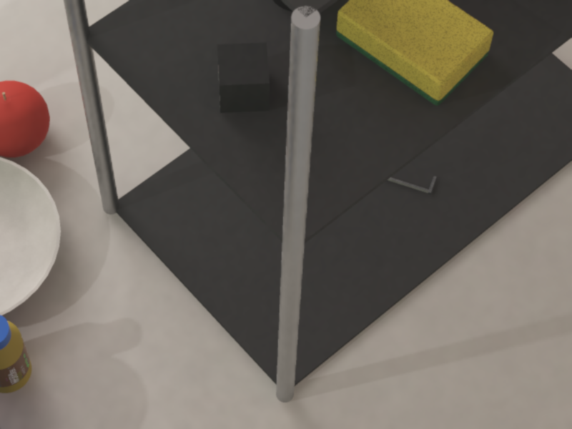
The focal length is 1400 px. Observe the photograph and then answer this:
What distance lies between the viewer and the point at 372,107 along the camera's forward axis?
3.508ft

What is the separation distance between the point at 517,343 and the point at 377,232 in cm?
16.8

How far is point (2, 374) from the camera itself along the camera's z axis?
121.1 cm

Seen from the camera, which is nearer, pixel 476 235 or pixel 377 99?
pixel 377 99

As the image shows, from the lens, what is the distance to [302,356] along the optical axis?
4.154 feet

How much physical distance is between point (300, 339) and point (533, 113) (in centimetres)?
34.2

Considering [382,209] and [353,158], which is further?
[382,209]

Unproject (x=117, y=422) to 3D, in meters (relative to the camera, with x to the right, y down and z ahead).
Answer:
(-0.149, 0.184, 1.237)

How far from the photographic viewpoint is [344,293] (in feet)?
4.258

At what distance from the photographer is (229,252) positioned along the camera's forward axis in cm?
131.6

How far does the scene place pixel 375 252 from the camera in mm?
1319

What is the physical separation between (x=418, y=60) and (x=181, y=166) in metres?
0.373

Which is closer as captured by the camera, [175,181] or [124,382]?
[124,382]

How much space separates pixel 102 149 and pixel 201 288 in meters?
0.163

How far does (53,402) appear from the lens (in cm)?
124.5

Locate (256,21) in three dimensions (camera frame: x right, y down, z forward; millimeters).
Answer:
(-23, -153, 1106)

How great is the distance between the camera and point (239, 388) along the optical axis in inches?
49.42
